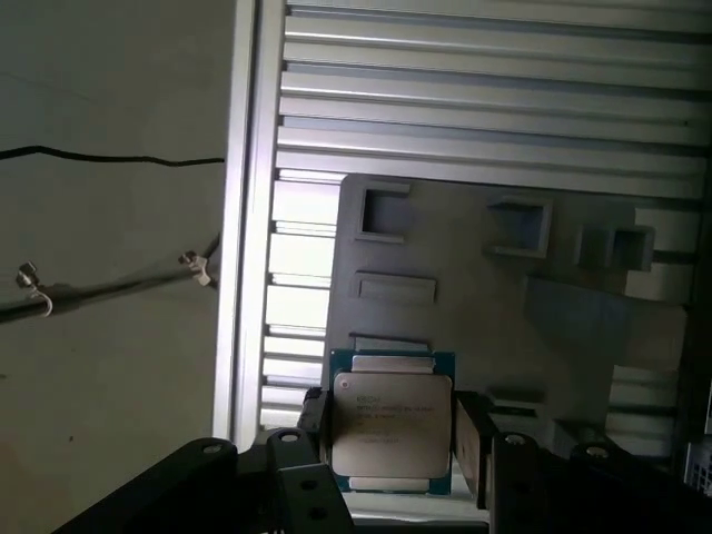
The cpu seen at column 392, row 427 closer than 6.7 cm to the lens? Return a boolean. False
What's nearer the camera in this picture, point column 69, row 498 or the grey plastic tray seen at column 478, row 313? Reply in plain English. It's the grey plastic tray seen at column 478, row 313.
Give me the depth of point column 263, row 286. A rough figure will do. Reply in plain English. I'd estimate 34 cm.
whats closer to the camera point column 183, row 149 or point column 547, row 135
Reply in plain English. Point column 547, row 135, I think.
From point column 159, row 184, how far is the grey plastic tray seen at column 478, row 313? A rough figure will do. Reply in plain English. It's about 105 cm.
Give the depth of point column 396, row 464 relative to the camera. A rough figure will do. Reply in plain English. Its depth is about 16 cm.
